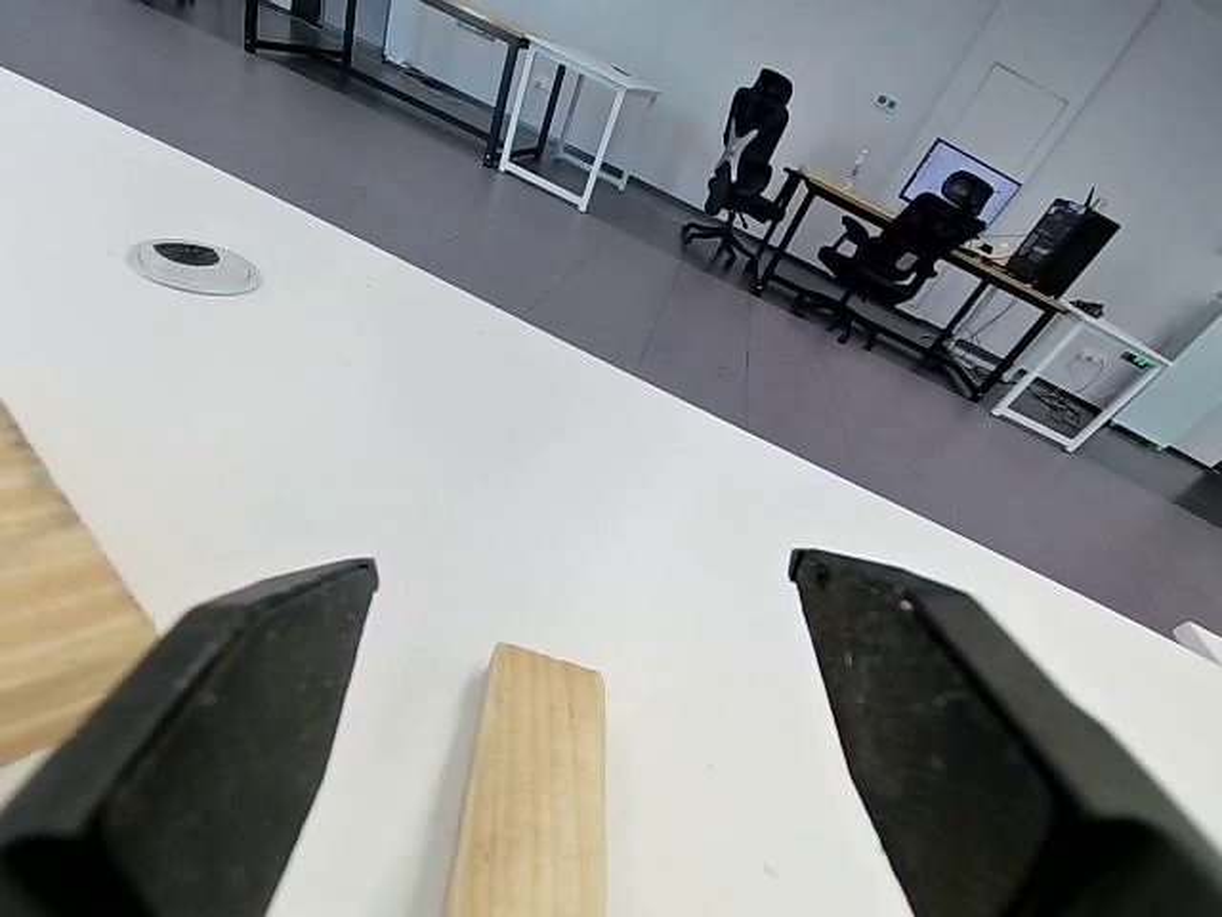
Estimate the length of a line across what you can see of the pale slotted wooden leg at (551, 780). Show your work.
True span ≈ 3.3 cm
Edge pixels: (470, 780), (604, 780)
Span in pixels = 604 − 470 = 134 px
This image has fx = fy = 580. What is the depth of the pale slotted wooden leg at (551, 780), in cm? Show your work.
Distance from the camera = focal length × true span ÷ span in pixels = 580 × 3.3 ÷ 134 = 14.3 cm
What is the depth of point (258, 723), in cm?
6.7
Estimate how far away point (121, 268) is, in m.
0.263
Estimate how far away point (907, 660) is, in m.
0.068
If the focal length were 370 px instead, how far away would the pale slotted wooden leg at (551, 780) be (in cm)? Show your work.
Distance from the camera = focal length × true span ÷ span in pixels = 370 × 3.3 ÷ 134 = 9.1 cm
